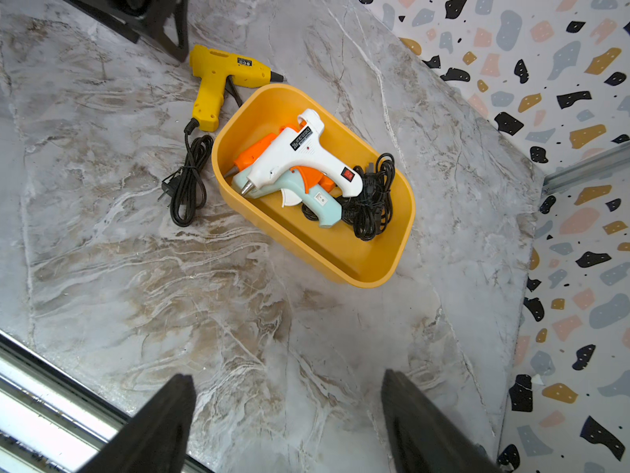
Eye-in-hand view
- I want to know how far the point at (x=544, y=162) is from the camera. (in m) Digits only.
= 0.637
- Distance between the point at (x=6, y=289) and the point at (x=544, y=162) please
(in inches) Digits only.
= 36.0
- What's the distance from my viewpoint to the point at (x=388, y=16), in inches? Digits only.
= 21.7
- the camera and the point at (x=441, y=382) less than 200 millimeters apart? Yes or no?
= No
